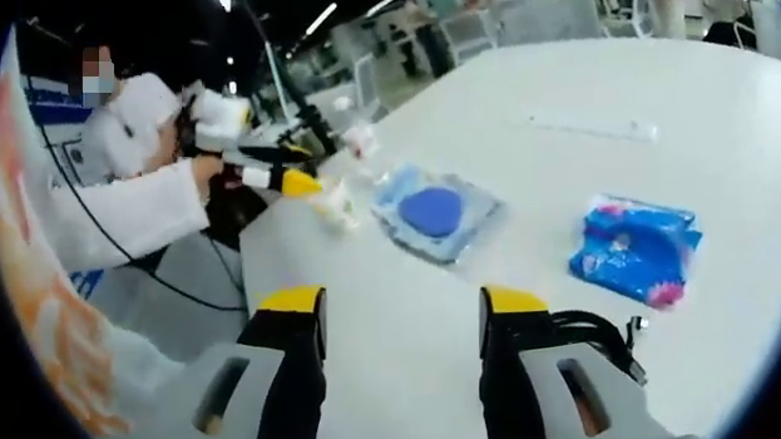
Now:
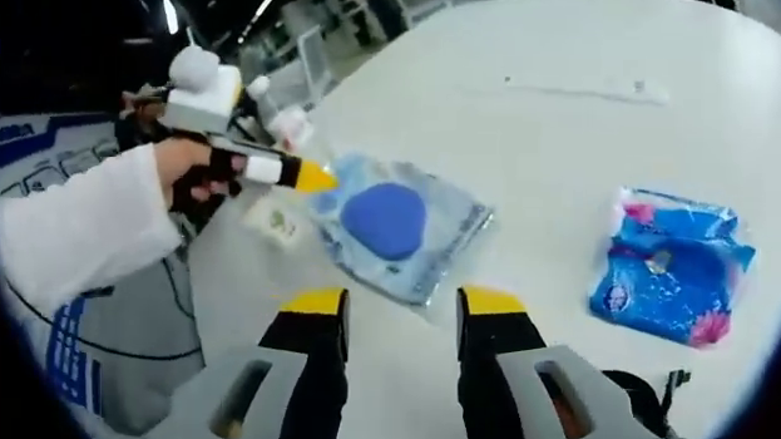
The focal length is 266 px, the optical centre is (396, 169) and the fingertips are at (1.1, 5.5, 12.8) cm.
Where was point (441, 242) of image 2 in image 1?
[472, 225]
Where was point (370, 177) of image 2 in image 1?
[422, 183]
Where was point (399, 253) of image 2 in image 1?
[441, 233]
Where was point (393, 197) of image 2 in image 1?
[439, 196]
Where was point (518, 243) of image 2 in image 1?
[523, 227]
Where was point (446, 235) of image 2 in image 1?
[476, 220]
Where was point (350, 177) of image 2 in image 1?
[406, 182]
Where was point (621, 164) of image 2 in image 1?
[603, 179]
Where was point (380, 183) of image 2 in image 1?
[430, 187]
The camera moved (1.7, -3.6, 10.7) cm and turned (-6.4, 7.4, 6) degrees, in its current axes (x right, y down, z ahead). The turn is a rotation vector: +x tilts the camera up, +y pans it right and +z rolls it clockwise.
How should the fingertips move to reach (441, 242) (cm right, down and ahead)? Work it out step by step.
In image 1: (472, 225)
Lens distortion: small
With the camera's turn undone = (472, 225) rotated by (6.4, -7.4, -6) degrees = (439, 187)
Parallax in y = 187 - 242 = -55 px
Pixels from centre = 187 - 169 = 18 px
Depth = (focal length * move down - pixels from centre * move ahead) / parallax = (266 * (-3.6) - 18 * 10.7) / (-55) = (-957.6 - 192.6) / (-55) = -1150.2 / (-55) = 20.9 cm
Right of the camera ~ 3.7 cm
Down from the camera ~ 6.0 cm
From the fingertips = (right, down, depth) - fingertips = (3.7, 6.0, 20.9) - (1.1, 5.5, 12.8) = (2.6, 0.5, 8.1) cm
Between the fingers? no
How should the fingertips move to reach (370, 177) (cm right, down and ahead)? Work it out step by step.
In image 1: (422, 183)
Lens distortion: small
With the camera's turn undone = (422, 183) rotated by (6.4, -7.4, -6) degrees = (387, 152)
Parallax in y = 152 - 177 = -25 px
Pixels from centre = 152 - 169 = -17 px
Depth = (focal length * move down - pixels from centre * move ahead) / parallax = (266 * (-3.6) - (-17) * 10.7) / (-25) = (-957.6 - (-181.9)) / (-25) = -775.7 / (-25) = 31.0 cm
Right of the camera = (x - centre x) * depth / focal length = (370 - 396) * 31.0 / 266 = -3.0 cm
Down from the camera = (y - centre y) * depth / focal length = (177 - 169) * 31.0 / 266 = 0.9 cm
From the fingertips = (right, down, depth) - fingertips = (-3.0, 0.9, 31.0) - (1.1, 5.5, 12.8) = (-4.1, -4.6, 18.2) cm
Between the fingers? no
